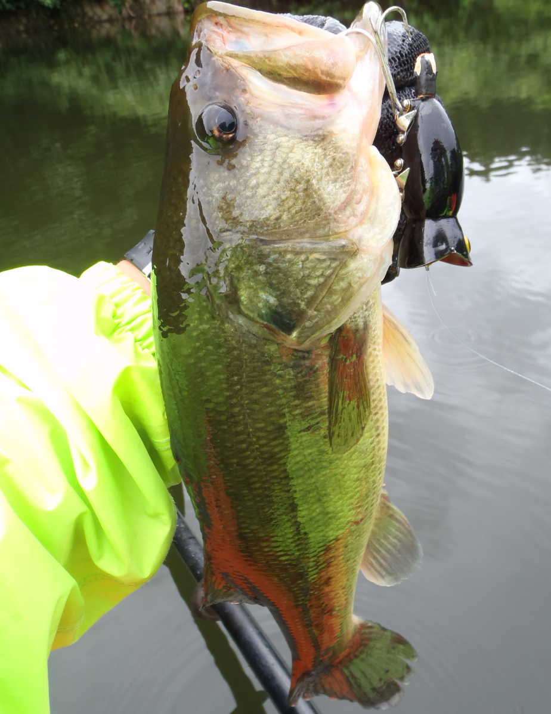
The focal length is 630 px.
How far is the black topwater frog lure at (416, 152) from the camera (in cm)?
30.6
